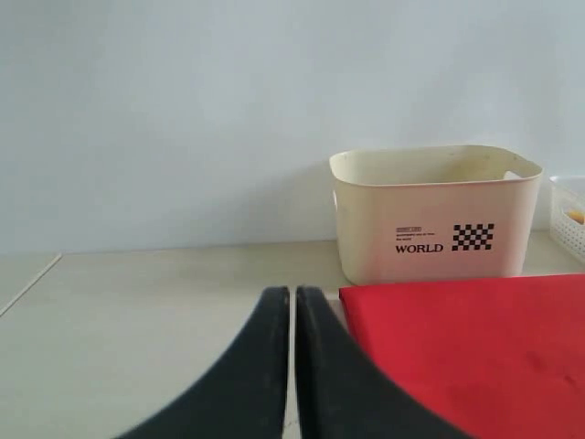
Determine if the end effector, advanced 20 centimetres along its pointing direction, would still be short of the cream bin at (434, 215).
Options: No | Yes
Yes
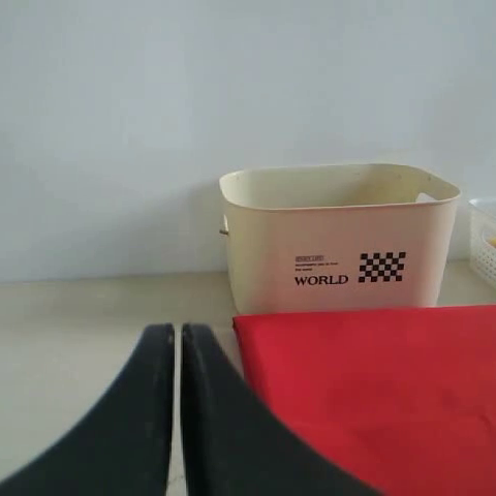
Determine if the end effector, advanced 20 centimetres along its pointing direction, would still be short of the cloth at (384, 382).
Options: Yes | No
Yes
